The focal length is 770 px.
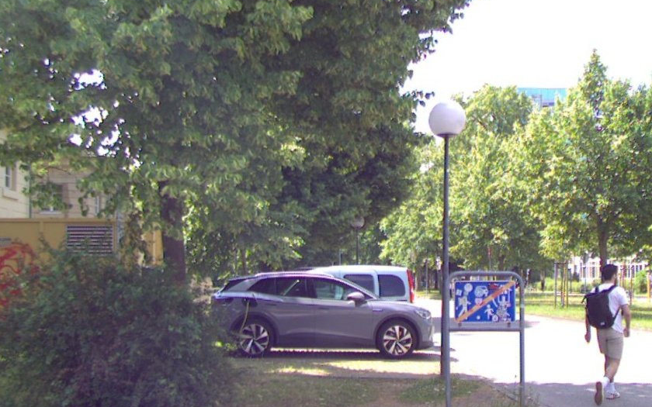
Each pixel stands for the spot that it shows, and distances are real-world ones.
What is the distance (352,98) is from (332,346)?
26.7 feet

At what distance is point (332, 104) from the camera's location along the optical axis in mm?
8028

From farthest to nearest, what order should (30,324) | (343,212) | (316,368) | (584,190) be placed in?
(343,212), (584,190), (316,368), (30,324)

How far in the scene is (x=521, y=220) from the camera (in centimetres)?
3813

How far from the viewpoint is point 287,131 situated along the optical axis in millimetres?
7472

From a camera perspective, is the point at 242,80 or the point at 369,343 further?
the point at 369,343

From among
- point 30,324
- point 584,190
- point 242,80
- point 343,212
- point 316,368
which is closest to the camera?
point 30,324

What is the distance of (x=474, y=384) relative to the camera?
35.9 feet

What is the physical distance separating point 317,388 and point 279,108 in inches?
147

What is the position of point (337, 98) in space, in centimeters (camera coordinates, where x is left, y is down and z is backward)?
(-11, -97, -756)

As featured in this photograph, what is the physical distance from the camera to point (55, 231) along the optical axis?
16349 mm

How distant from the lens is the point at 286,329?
14.6 metres

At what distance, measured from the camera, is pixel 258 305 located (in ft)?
48.0

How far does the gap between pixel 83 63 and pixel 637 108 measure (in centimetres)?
2297

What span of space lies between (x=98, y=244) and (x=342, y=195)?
68.6 ft

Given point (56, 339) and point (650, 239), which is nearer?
point (56, 339)

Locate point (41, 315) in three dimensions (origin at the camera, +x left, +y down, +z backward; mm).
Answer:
(2452, 935, -6625)

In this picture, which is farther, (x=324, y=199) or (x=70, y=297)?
(x=324, y=199)

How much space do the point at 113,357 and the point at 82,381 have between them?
1.03m

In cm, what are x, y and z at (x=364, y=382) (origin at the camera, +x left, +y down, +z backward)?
(-57, 252, -1107)

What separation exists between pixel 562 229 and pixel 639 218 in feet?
8.72

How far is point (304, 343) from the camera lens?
1465cm

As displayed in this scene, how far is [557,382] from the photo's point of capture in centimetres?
1126
